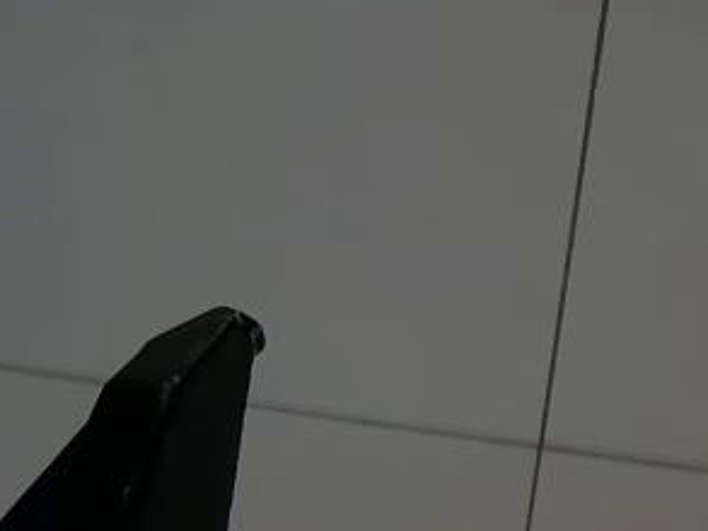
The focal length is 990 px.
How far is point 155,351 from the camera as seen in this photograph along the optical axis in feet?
0.318

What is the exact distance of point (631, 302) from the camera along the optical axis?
68.7 centimetres

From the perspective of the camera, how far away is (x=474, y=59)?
2.010 ft

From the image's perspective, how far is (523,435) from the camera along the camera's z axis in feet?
2.547

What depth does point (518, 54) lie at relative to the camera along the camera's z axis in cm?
60.5

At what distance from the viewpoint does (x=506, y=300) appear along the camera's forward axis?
708 mm

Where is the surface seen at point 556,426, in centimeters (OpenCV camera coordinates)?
(15.9, 12.4, 76.3)

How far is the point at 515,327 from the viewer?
2.364 feet

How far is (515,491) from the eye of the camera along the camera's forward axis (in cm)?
80.6

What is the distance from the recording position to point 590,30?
58.7 cm
